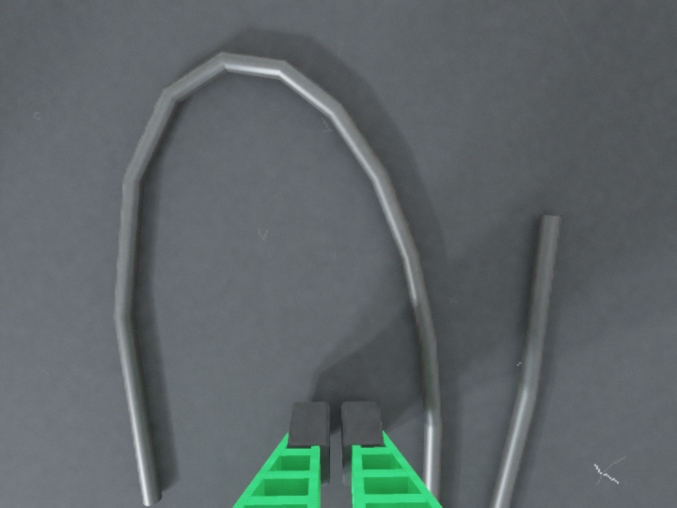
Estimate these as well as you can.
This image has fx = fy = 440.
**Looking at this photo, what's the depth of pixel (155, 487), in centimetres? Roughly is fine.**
13 centimetres

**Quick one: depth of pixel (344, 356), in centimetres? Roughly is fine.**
13 centimetres

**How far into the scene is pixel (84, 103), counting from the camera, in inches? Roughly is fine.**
5 inches

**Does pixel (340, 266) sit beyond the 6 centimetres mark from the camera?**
Yes

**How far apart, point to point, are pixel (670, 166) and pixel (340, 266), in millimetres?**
91 millimetres

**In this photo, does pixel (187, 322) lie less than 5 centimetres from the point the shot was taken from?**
No

